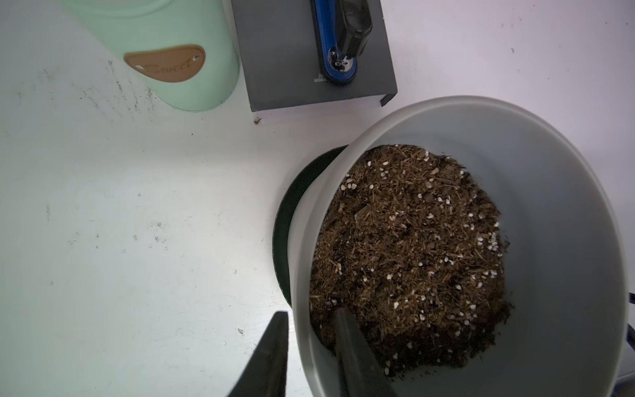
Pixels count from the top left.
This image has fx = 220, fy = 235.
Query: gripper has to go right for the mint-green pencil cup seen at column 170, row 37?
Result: Nope
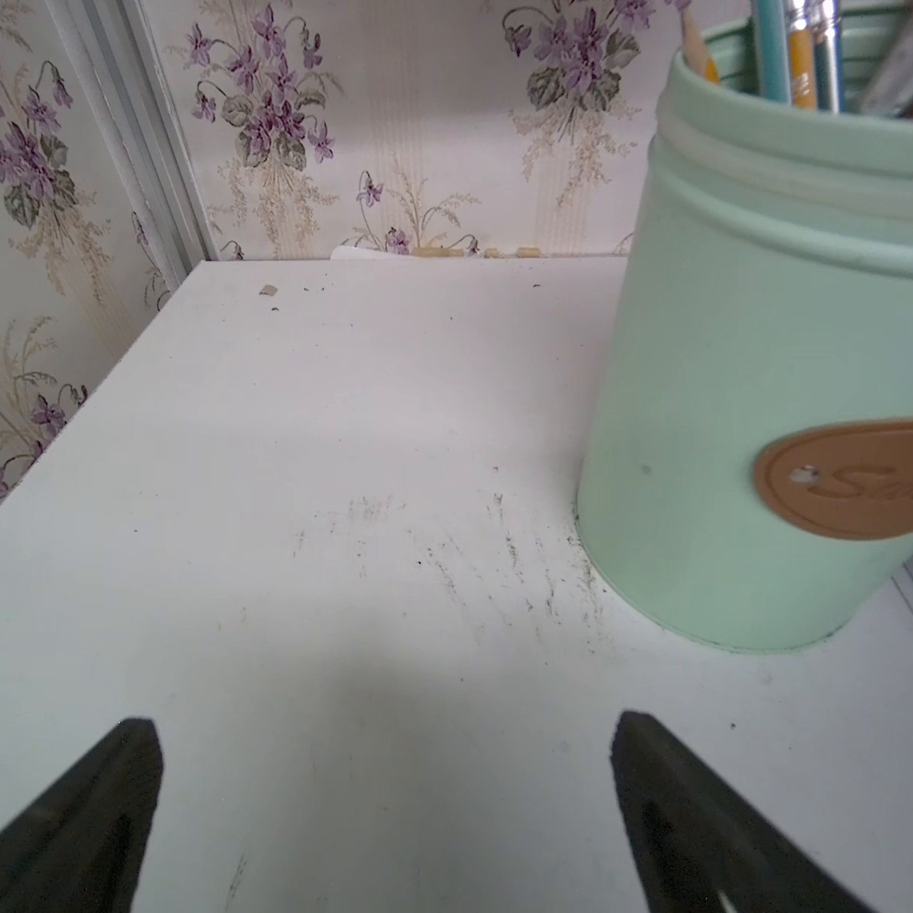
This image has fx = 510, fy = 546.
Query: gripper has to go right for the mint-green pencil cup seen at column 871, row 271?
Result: Yep
